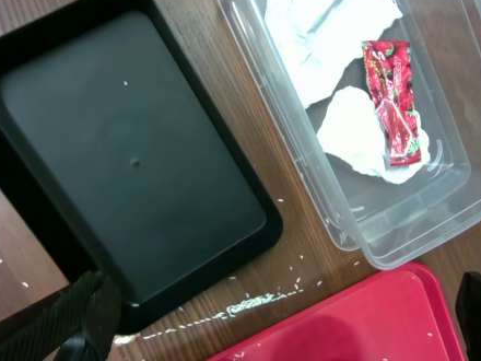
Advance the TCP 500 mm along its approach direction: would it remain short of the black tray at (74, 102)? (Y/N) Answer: N
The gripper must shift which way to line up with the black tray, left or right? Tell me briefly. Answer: Left, as far as I can tell.
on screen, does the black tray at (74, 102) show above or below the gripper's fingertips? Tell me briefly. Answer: The black tray at (74, 102) appears above the gripper's fingertips in the image.
